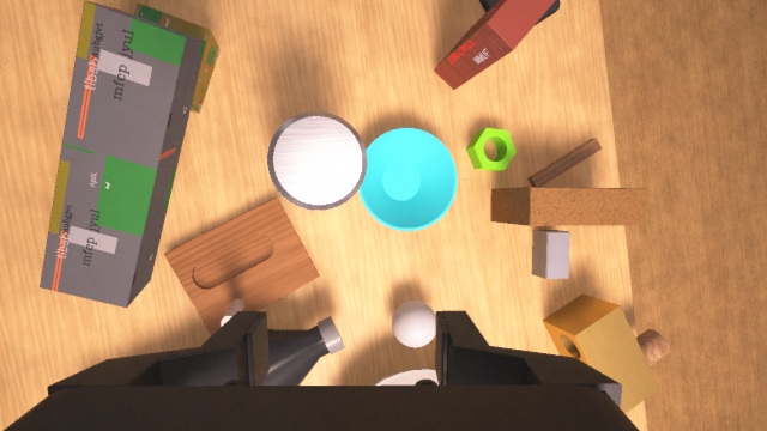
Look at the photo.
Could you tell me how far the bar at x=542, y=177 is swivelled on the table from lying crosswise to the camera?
About 30°
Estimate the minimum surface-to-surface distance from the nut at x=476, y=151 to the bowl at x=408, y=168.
About 2.8 centimetres
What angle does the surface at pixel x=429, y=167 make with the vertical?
About 45°
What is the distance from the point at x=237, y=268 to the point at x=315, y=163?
About 16.0 centimetres
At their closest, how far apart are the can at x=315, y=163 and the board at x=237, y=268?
About 0.5 centimetres
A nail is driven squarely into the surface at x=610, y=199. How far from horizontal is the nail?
About 90°
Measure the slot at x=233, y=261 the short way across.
About 2.5 centimetres
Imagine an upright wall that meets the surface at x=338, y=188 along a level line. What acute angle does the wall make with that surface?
About 90°
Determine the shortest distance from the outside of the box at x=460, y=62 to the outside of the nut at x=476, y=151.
About 4.6 centimetres
